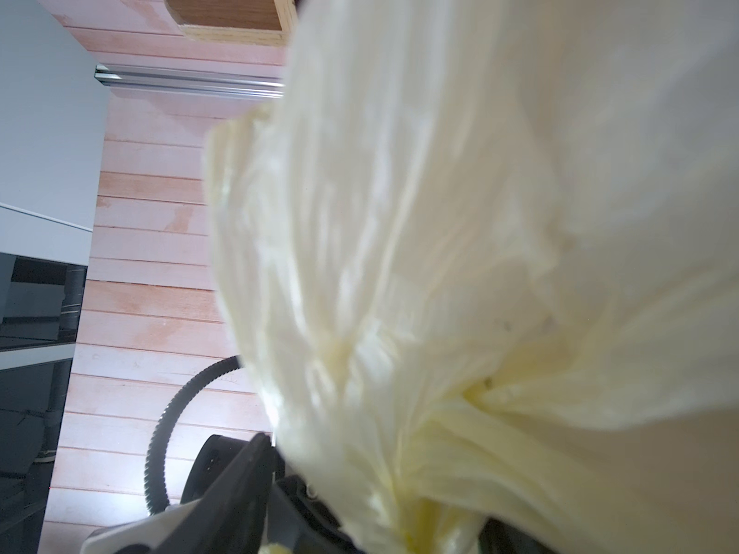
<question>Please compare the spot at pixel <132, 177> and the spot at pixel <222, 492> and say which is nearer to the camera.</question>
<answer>spot at pixel <222, 492></answer>
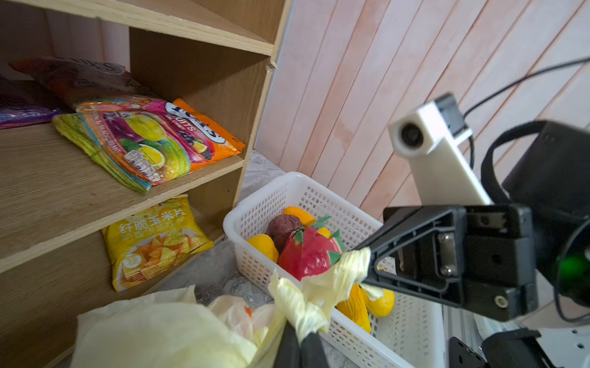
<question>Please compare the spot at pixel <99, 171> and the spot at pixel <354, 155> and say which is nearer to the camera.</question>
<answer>spot at pixel <99, 171></answer>
